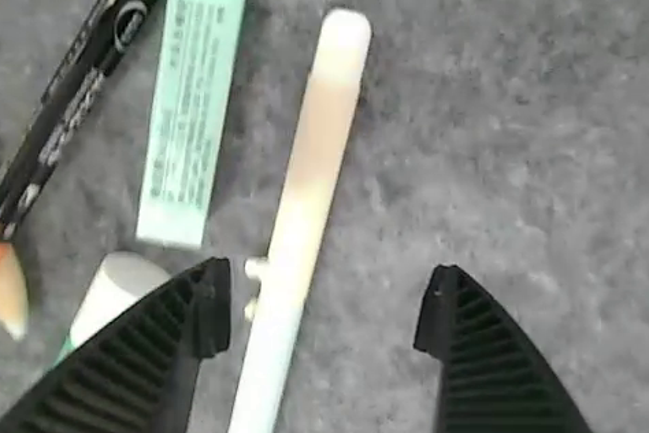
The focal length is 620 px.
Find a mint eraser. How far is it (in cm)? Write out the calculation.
Pixel: (191, 113)
Opposite edges: (152, 107), (225, 117)
Size in the image = sqrt((225 - 152)^2 + (117 - 107)^2) = 74 px
Physical size: about 1.6 cm
Depth = focal length * physical size / size in the image = 620 * 1.6 / 74 = 13.4 cm
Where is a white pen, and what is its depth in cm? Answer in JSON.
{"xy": [299, 208], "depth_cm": 14.8}
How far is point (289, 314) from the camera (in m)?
0.16
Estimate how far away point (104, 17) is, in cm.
14.0
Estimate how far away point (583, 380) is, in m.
0.17
